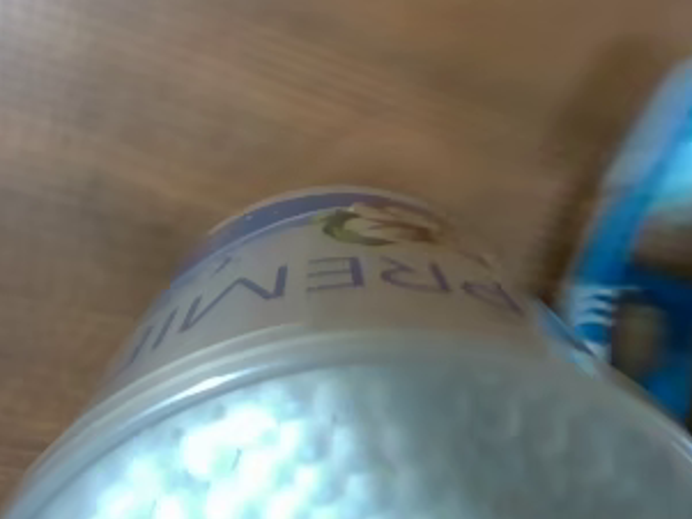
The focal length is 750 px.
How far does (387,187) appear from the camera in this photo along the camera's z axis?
184 millimetres

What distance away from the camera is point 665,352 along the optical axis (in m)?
0.189

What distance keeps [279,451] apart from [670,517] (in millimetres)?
42

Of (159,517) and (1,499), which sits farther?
(1,499)

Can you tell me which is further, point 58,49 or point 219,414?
point 58,49

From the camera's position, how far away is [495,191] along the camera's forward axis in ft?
0.613

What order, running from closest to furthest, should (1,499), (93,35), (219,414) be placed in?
(219,414), (93,35), (1,499)

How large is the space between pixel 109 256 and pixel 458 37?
0.099m

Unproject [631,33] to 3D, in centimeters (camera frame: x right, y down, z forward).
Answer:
(7.0, -5.6, 17.9)

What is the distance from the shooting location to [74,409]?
19.4cm

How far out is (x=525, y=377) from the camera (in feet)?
0.237

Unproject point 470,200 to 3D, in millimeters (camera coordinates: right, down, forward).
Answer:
(31, -15, 186)

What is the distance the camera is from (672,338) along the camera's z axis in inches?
7.40

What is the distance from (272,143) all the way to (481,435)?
11.9 centimetres

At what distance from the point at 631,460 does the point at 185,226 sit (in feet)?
0.428

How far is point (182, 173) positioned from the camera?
0.180m

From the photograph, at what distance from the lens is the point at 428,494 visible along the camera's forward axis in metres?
0.075

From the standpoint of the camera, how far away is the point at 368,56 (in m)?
0.176

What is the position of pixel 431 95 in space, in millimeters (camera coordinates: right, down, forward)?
(21, -40, 179)

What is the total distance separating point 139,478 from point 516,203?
0.136 metres

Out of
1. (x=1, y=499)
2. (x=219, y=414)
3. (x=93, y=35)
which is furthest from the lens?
(x=1, y=499)

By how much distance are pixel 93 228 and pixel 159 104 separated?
3.4 centimetres

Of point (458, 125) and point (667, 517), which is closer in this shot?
point (667, 517)
